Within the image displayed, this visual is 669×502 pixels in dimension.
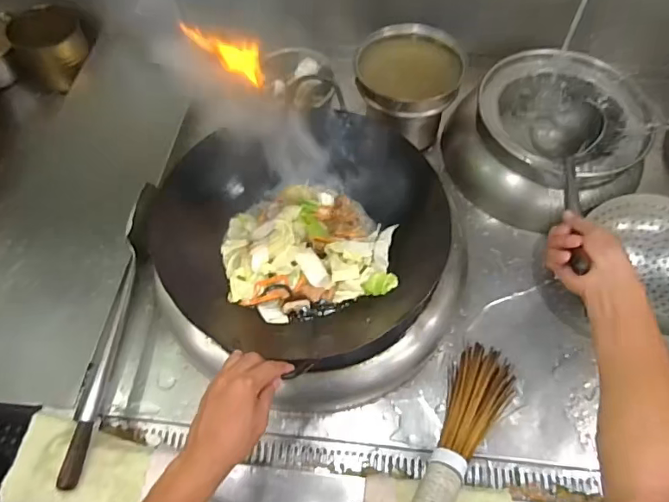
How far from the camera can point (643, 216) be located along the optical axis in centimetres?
85.8

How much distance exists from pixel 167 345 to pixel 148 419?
0.12 m

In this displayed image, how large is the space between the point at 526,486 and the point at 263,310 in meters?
0.47

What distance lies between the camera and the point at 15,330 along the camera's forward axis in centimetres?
79.4

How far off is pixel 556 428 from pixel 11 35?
1.32m

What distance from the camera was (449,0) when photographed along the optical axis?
3.122 ft

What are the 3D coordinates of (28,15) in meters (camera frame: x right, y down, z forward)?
(-0.683, -0.524, 1.100)

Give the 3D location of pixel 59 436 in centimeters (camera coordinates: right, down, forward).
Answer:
(-40.2, 27.1, 71.5)

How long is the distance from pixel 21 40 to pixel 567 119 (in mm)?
1149

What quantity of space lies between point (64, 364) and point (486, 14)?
0.98 m

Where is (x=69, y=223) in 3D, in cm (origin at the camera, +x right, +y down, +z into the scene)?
(-48.9, -5.0, 90.6)

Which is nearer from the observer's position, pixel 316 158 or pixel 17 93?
pixel 316 158

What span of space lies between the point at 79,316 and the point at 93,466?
0.24 m

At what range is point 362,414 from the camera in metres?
0.79

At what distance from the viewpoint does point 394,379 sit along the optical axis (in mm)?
792

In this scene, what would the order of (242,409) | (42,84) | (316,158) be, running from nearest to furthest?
1. (242,409)
2. (316,158)
3. (42,84)

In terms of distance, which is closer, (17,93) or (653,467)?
(653,467)

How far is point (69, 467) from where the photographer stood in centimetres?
68.4

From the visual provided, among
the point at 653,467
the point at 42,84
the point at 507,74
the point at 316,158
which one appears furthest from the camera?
the point at 42,84

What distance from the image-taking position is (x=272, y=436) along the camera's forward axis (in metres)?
0.76

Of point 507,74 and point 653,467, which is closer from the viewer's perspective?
point 653,467

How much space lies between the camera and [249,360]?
1.841 ft

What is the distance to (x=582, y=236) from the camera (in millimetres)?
597
